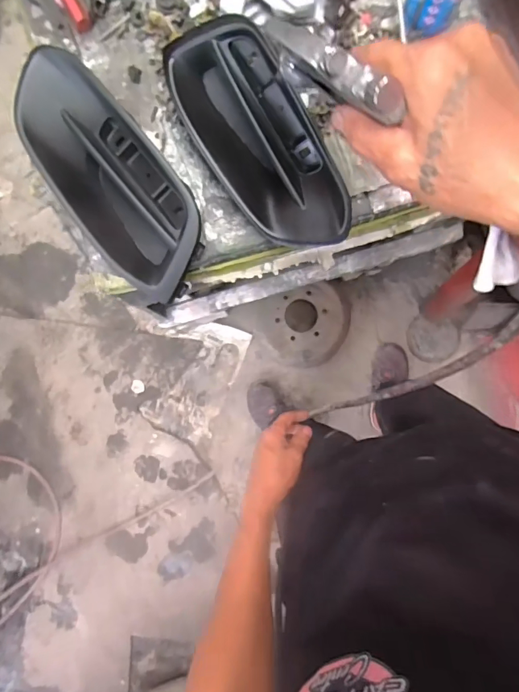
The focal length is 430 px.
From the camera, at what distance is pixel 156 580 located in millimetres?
1379

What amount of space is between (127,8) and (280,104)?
0.851 ft

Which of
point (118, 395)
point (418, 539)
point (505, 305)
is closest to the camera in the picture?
point (418, 539)

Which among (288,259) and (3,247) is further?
(3,247)

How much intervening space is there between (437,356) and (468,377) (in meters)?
0.101

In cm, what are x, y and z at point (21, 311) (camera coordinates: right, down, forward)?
(-74.9, -11.0, 135.3)

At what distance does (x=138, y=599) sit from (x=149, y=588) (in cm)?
5.0

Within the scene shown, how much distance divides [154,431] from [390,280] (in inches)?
33.56

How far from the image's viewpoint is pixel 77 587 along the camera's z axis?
4.555 feet

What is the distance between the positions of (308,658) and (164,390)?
115.2cm

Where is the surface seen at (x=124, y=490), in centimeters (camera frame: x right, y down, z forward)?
(-42.8, 45.9, 136.3)

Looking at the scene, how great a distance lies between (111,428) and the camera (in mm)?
1358

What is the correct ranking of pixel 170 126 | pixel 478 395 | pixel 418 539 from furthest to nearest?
pixel 478 395 → pixel 170 126 → pixel 418 539

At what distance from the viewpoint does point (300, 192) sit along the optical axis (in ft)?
1.712

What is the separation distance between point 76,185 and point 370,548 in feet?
1.680

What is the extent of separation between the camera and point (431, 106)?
8.60 inches

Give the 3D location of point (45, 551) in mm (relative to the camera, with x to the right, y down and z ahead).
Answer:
(-689, 663, 1388)

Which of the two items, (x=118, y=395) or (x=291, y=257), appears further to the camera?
(x=118, y=395)

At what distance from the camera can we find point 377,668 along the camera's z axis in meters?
0.217

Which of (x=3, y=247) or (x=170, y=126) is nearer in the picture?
(x=170, y=126)

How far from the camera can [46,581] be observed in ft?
4.531

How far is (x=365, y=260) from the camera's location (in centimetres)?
86.1

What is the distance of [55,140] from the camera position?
0.512m
